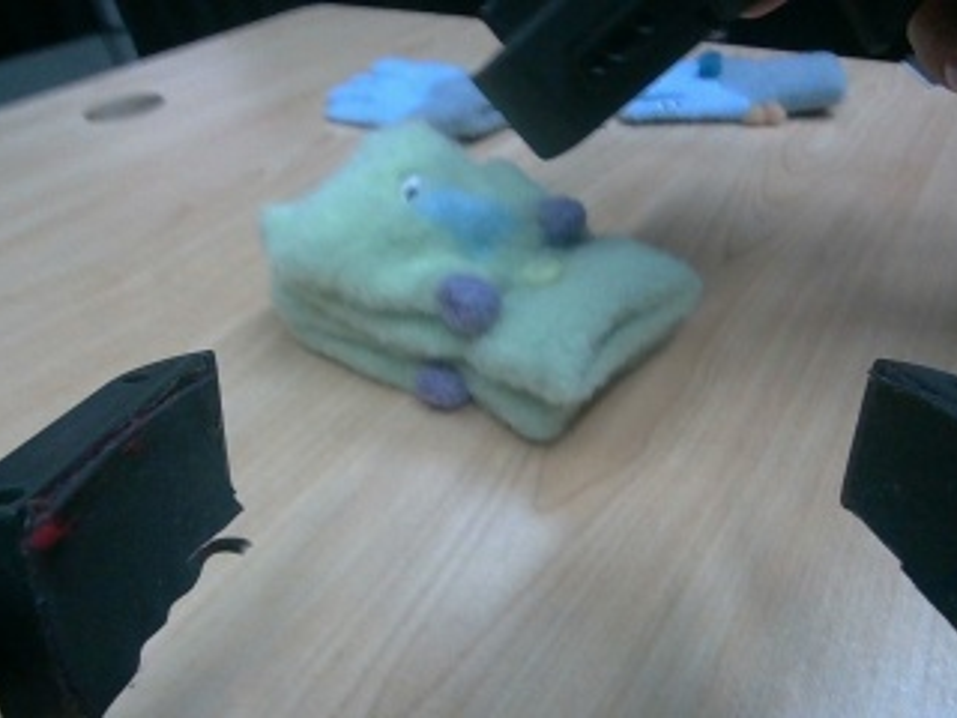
How long is the green mittens near (485, 282) from one end to the other?
=> 10.4 cm.
